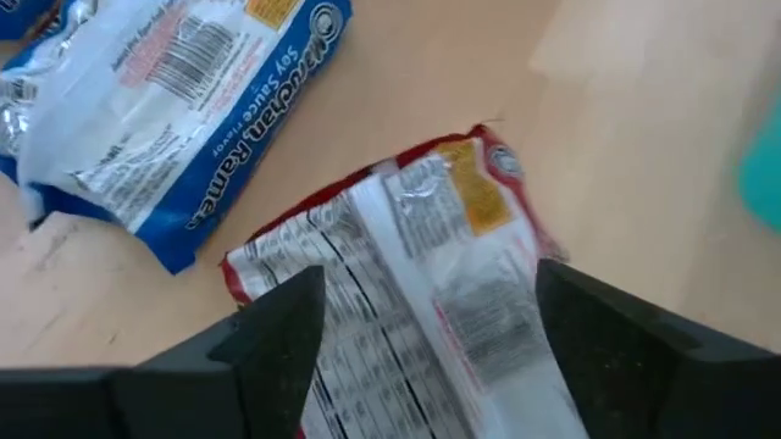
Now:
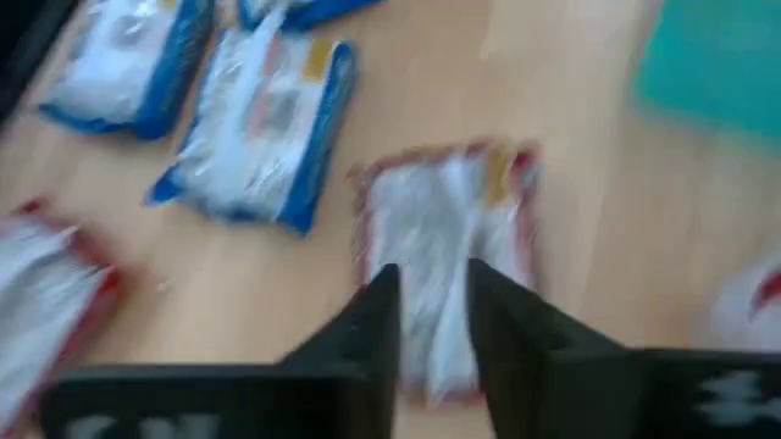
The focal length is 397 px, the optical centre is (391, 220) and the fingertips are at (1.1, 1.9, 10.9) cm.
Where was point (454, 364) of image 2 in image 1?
out of view
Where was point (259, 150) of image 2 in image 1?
[142, 101]
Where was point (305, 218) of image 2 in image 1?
[182, 247]
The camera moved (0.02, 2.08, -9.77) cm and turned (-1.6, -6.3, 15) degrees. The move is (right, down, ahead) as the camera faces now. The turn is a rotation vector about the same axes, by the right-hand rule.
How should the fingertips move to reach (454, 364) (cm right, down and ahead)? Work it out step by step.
Same point in image 1: out of view, so can't triangulate
Estimated depth ≈ 19.1 cm
Right of the camera = (x - centre x) · depth / focal length = (454 - 391) · 19.1 / 397 = 3.0 cm
Down from the camera = (y - centre y) · depth / focal length = (364 - 220) · 19.1 / 397 = 6.9 cm
From the fingertips = (right, down, depth) - fingertips = (3.0, 6.9, 19.1) - (1.1, 1.9, 10.9) = (1.9, 5.0, 8.2) cm
Between the fingers? no
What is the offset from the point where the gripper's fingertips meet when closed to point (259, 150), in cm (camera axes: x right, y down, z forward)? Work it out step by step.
Same point in image 1: (142, 101)
Lens distortion: small
Corrected for the turn = (142, 101) rotated by (1.6, 6.3, -15) degrees = (176, 156)
Shift in x = 176 - 259 = -83 px
Pixels from centre = 176 - 391 = -215 px
Depth = (focal length · move right - pixels from centre · move ahead) / shift = (397 · 0.02 - (-215) · (-9.77)) / (-83) = (7.94 - 2100.55) / (-83) = -2092.61 / (-83) = 25.2 cm
Right of the camera = (x - centre x) · depth / focal length = (259 - 391) · 25.2 / 397 = -8.4 cm
Down from the camera = (y - centre y) · depth / focal length = (150 - 220) · 25.2 / 397 = -4.4 cm
From the fingertips = (right, down, depth) - fingertips = (-8.4, -4.4, 25.2) - (1.1, 1.9, 10.9) = (-9.5, -6.3, 14.3) cm
Between the fingers? no
